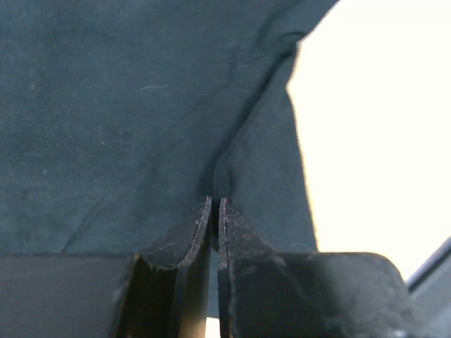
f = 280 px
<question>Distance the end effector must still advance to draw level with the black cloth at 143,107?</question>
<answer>Roughly 3.8 cm.</answer>
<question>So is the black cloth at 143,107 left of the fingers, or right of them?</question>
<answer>Left.</answer>
